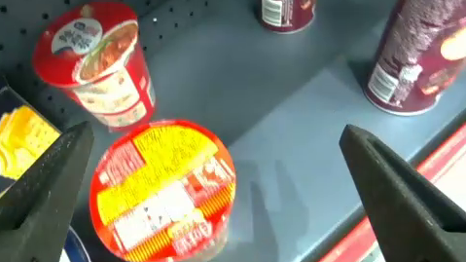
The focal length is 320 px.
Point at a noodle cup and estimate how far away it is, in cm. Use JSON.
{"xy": [89, 60], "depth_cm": 27.2}
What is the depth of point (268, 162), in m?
0.309
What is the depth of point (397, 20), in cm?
23.9
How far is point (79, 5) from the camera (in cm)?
31.1
